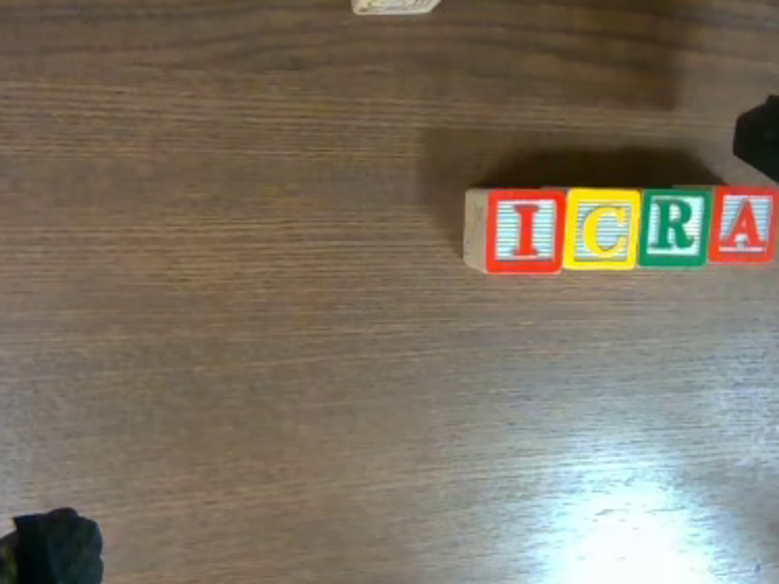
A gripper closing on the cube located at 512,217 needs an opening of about 3.5 centimeters.
